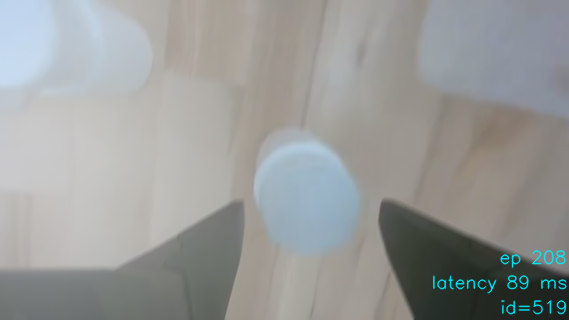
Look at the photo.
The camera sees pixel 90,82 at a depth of 10 cm.
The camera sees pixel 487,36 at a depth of 16 cm.
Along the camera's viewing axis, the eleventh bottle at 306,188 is 10 cm out.
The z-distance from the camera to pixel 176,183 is 16 cm.
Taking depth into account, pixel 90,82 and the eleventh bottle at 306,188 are 9 cm apart.
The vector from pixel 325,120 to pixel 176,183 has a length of 9 cm.
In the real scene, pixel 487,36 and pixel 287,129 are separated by 12 cm, point to point.
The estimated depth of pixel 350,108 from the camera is 16 cm.
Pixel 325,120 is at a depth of 16 cm.
